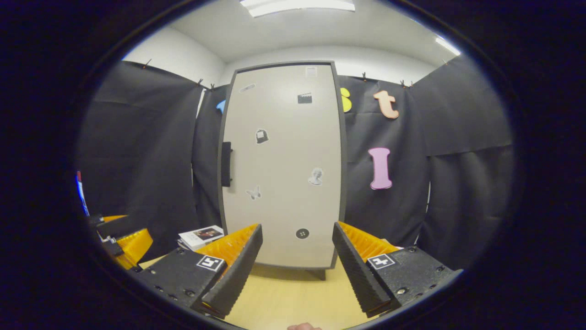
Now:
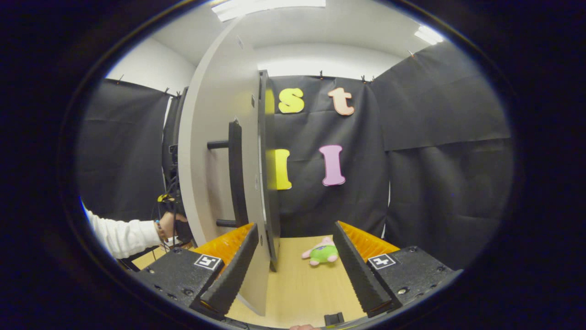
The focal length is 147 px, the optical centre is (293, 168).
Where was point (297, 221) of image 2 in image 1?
hidden
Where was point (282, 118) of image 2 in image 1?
hidden
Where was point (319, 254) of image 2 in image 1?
hidden
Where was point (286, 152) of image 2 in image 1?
hidden
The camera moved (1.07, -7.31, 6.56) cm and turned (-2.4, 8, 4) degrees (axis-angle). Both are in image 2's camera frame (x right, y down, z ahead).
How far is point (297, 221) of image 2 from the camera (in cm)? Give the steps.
Same point in image 1: hidden, so can't triangulate
Depth ≈ 97.2 cm
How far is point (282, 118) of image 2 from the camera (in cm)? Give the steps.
Same point in image 1: hidden, so can't triangulate
Depth ≈ 98.8 cm
